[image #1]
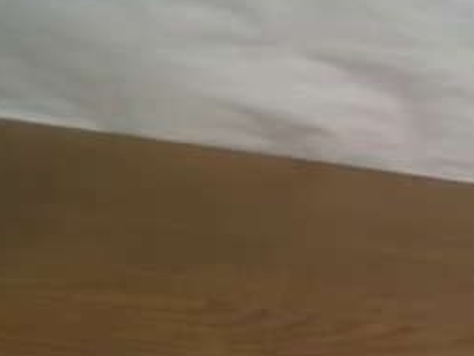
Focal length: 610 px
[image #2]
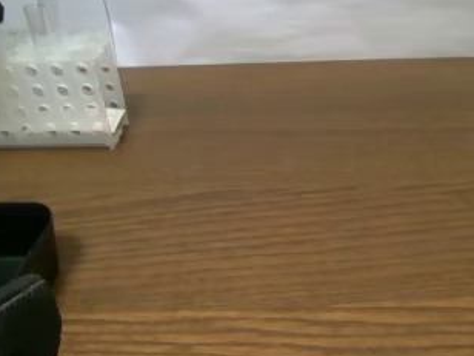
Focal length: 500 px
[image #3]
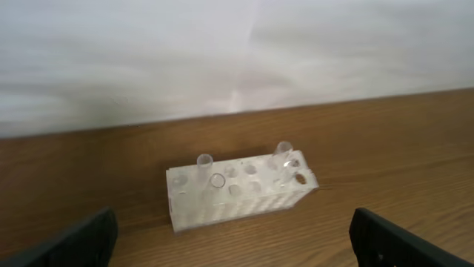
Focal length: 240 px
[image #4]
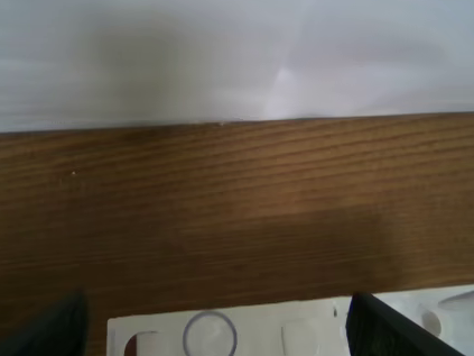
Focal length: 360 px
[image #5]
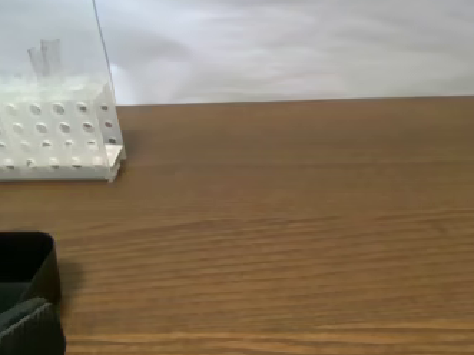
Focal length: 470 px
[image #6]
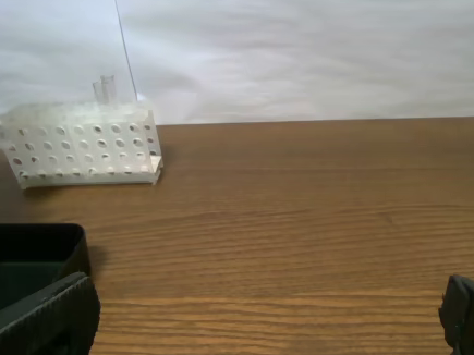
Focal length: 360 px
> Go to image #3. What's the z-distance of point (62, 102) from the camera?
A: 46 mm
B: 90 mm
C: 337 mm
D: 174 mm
C
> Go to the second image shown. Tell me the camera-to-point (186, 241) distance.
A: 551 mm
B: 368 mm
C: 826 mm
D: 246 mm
B
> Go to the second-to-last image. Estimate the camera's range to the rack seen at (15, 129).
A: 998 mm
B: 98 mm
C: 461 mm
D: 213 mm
C
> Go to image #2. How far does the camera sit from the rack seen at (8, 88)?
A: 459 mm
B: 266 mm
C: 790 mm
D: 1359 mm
A
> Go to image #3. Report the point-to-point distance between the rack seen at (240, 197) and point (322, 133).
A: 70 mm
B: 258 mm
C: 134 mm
B
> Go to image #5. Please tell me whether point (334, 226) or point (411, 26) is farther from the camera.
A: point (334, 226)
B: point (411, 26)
B
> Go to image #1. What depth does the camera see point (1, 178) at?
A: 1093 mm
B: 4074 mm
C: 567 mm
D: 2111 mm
C
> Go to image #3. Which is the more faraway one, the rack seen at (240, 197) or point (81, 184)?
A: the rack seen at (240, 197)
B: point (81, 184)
B
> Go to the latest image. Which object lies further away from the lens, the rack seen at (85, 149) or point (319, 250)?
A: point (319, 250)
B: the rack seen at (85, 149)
B
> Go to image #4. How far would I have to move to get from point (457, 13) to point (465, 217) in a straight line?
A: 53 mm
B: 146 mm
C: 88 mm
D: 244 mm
B
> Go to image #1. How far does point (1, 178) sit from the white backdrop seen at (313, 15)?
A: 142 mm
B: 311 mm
B
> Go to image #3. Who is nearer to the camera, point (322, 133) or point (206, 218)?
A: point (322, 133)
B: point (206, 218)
B
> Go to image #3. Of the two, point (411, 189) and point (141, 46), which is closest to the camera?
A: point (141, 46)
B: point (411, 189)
A
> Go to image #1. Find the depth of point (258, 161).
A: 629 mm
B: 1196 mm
A
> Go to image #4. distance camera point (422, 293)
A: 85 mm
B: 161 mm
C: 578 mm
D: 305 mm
B
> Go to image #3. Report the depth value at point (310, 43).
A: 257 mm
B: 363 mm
B
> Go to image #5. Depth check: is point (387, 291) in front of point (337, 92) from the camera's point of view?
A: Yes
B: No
A
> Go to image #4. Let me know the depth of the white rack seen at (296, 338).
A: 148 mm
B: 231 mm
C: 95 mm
A
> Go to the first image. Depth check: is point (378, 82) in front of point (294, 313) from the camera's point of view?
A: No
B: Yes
A
